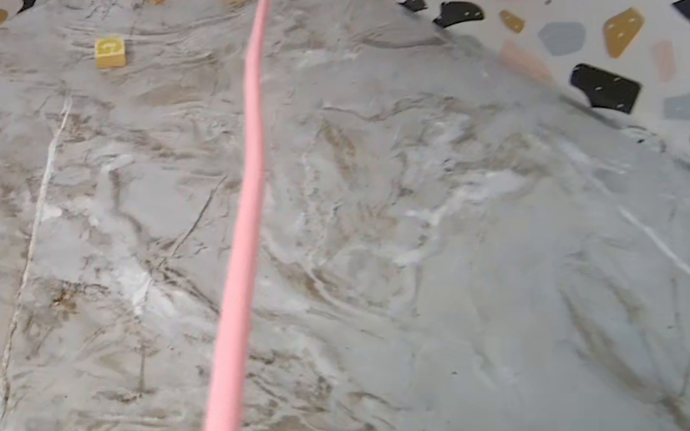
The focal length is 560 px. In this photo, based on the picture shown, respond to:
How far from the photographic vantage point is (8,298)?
1.197 feet

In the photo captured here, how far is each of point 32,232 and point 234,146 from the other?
0.189m

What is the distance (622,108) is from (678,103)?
4.0 centimetres

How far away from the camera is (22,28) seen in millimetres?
542

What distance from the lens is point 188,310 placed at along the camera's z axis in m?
0.393

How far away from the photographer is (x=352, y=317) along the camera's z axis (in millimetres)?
419

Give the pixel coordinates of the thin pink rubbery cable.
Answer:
(248, 213)

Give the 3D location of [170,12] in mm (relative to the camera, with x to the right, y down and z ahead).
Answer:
(-190, -210, 595)

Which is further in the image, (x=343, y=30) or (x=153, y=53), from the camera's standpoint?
(x=343, y=30)

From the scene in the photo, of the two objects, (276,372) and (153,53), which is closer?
(276,372)

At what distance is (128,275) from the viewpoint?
1.308 ft

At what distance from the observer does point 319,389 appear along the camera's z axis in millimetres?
382

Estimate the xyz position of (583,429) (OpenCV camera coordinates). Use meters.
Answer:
(0.136, 0.124, 0.409)

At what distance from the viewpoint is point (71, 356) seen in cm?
35.2

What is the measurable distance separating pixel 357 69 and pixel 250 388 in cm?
32.9

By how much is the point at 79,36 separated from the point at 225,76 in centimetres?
16.9

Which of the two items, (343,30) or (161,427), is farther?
(343,30)

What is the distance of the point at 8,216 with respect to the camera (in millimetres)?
405
